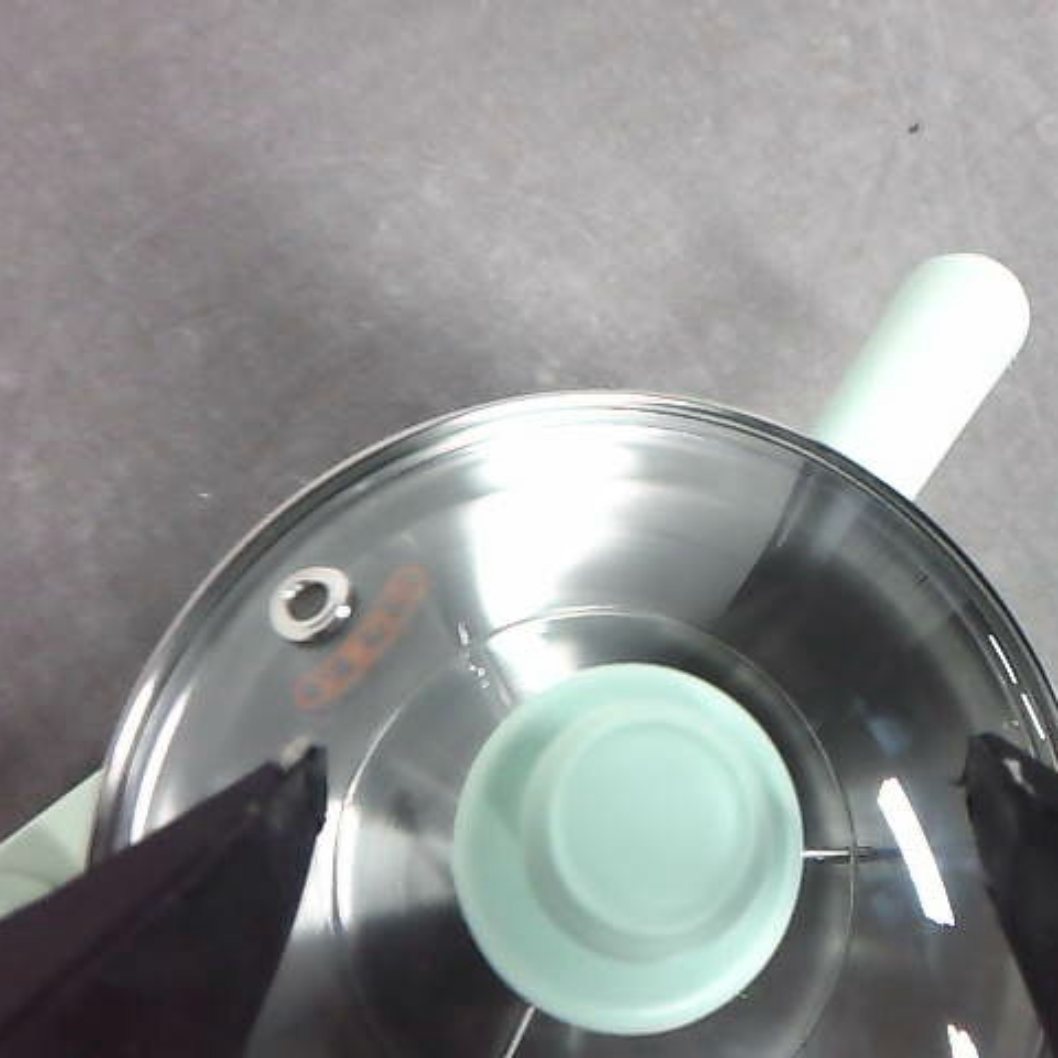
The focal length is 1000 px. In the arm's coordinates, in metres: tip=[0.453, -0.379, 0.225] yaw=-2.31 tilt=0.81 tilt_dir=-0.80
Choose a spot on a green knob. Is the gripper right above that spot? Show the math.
Green knob: pixel (631, 847)
Going straight down, the gripper lands at: (655, 770)
Error right in the image ≈ -0.003 m
Error up in the image ≈ -0.009 m
Image right, in the arm's axes = (cos(yaw), sin(yaw)) = (cos(-2.31), sin(-2.31)) = (-0.674, -0.739)
Image up, in the arm's axes = (-sin(yaw), cos(yaw)) = (0.739, -0.674)
Move = error right · image right + error up · image up = -0.003 · (-0.674, -0.739) + (-0.009) · (0.739, -0.674) = (-0.005, 0.008) m
Goal = tip + move = (0.453, -0.379) + (-0.005, 0.008) = (0.448, -0.371) m
Length of the move = √((-0.005)² + 0.008²) = 0.009 m
Lined up (within 0.02 m)? 0.009 < 0.02, so yes
